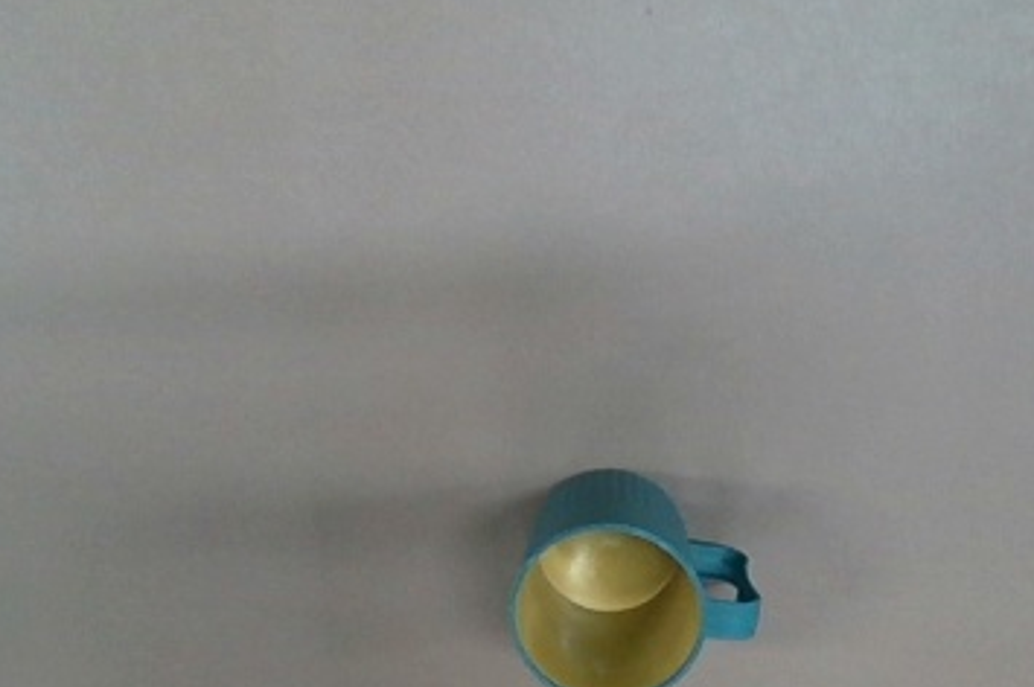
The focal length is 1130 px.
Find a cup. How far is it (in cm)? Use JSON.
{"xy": [616, 604], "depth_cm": 56.5}
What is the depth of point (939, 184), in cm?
50.5
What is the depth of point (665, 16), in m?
0.488
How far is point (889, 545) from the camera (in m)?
0.556
